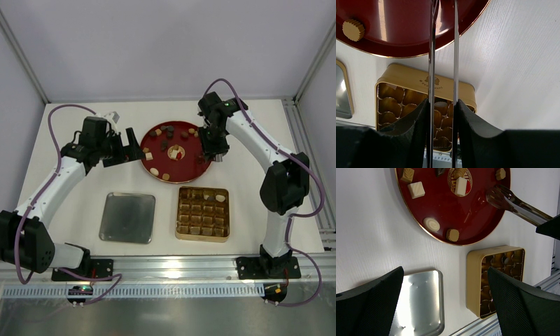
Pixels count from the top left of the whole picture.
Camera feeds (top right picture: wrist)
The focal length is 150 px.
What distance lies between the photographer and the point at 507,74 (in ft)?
0.908

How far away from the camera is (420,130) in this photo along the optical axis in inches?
3.16

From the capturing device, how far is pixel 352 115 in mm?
388

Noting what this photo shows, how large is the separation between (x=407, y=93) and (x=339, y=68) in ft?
0.493

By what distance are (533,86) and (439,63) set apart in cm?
18.8

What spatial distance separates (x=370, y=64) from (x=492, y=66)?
9.11 inches

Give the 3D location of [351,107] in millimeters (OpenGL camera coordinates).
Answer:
(-239, -57, -358)

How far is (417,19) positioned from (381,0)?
56 mm

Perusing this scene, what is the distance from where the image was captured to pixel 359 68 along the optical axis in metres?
0.289

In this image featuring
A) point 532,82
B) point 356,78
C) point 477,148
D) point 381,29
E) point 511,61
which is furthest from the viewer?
point 356,78

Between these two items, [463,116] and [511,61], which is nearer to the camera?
[463,116]

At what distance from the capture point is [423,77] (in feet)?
0.877

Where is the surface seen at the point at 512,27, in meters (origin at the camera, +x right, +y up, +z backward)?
(0.097, 0.085, -0.223)

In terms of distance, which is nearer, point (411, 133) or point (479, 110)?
point (411, 133)

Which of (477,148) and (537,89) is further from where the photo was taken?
(537,89)

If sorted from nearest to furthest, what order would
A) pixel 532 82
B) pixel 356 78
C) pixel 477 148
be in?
1. pixel 477 148
2. pixel 532 82
3. pixel 356 78

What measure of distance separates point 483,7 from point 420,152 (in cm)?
17.8

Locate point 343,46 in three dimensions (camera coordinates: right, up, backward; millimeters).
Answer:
(-189, 68, -260)

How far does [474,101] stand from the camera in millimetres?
266

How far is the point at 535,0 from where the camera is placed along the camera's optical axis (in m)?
0.199

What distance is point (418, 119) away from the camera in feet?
0.293

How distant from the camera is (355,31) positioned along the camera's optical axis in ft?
0.718

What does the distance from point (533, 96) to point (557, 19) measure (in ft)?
0.502
